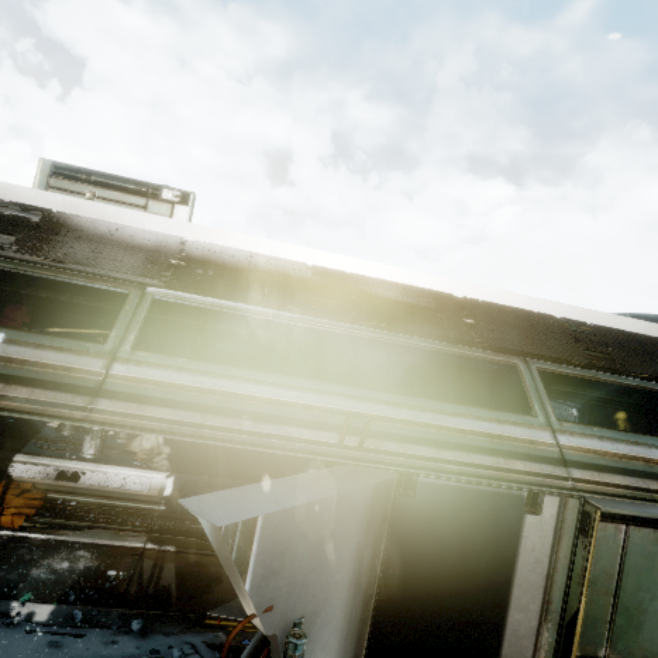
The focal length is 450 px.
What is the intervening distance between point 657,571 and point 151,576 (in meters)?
6.15

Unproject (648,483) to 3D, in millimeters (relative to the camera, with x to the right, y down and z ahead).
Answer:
(2635, 1267, 3830)

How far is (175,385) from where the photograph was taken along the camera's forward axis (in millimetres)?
3272

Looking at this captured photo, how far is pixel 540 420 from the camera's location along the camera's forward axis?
3.98m

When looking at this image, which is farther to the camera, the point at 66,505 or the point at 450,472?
the point at 66,505

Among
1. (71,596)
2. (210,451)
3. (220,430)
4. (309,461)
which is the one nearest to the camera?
(220,430)

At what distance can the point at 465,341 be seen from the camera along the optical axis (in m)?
5.41

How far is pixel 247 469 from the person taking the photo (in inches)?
401

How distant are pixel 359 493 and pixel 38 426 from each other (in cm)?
1021

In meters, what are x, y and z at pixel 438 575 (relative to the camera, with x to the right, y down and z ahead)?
(0.77, 1.73, 3.30)

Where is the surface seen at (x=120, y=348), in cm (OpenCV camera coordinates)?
(-155, 14, 335)

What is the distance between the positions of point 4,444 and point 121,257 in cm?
660

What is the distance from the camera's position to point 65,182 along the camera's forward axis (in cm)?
778

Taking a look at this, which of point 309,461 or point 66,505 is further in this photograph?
point 309,461

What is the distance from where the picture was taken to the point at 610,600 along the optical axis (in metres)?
3.39

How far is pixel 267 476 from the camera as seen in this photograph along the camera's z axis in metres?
9.95

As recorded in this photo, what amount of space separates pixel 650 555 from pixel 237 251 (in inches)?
191

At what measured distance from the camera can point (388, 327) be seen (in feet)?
16.8

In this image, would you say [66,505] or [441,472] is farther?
[66,505]

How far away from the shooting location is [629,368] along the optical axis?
5.84 metres

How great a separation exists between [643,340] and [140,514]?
8640mm

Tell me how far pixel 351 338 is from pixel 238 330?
3.69 meters

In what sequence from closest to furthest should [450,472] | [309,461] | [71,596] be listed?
1. [450,472]
2. [71,596]
3. [309,461]
